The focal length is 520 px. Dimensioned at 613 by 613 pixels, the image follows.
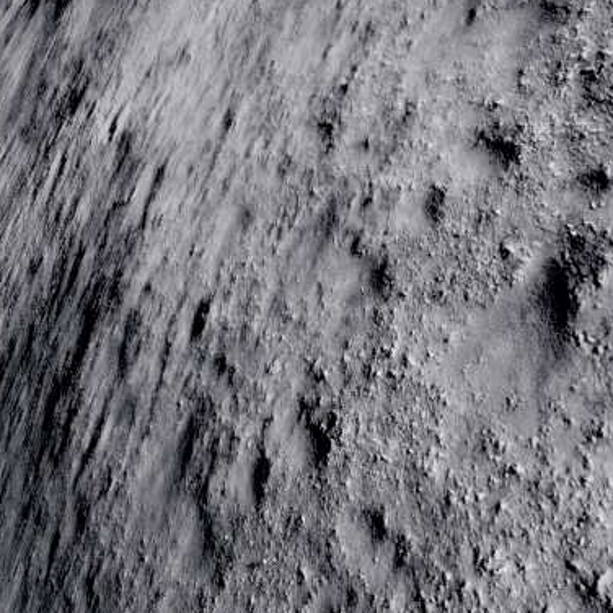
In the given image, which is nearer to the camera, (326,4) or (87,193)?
(326,4)

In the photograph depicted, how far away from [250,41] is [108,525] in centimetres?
1215

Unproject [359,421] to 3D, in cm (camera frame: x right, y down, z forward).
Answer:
(62, 132, 581)

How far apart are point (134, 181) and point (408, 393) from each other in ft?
42.2

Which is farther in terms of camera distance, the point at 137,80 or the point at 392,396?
the point at 137,80

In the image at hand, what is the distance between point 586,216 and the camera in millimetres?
4954

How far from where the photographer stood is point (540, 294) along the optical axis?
16.1 ft

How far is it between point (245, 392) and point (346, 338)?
6.24 feet

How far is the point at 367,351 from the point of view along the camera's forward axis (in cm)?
624

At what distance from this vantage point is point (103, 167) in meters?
19.2

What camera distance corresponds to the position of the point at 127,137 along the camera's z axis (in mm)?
18783

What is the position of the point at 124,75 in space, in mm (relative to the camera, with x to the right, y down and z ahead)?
(-7335, -9446, 23687)

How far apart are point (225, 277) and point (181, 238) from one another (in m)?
2.66

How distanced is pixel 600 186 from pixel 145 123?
1596 cm

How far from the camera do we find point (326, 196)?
8.49 metres

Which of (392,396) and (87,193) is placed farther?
(87,193)

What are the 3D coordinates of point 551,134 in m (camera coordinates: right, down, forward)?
(2.79, -1.93, 5.77)

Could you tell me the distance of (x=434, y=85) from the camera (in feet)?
25.7

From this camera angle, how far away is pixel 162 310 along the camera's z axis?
10842mm

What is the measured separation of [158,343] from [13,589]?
18.8ft

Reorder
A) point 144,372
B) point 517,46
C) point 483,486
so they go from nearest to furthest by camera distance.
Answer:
point 483,486 < point 517,46 < point 144,372

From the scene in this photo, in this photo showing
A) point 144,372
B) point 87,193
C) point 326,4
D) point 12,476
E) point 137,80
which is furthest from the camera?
point 137,80

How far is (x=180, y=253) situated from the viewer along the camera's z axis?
11478 millimetres
